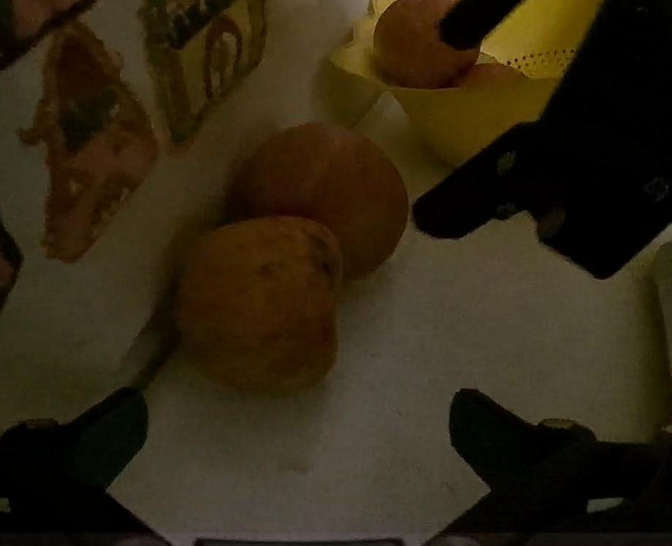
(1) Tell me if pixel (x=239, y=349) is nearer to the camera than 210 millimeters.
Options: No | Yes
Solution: Yes
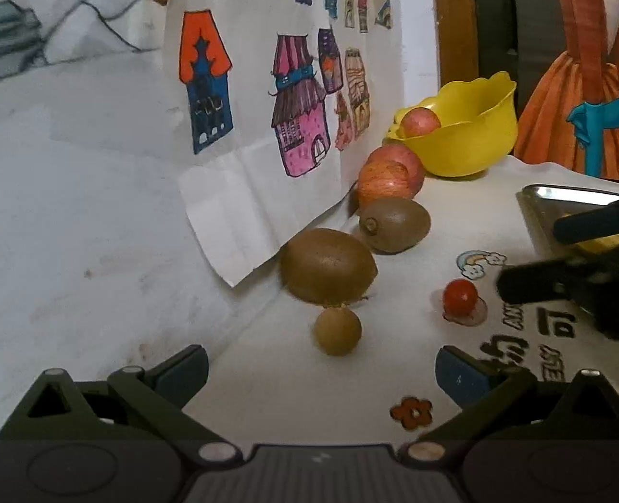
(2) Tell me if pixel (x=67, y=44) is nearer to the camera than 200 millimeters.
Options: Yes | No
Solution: Yes
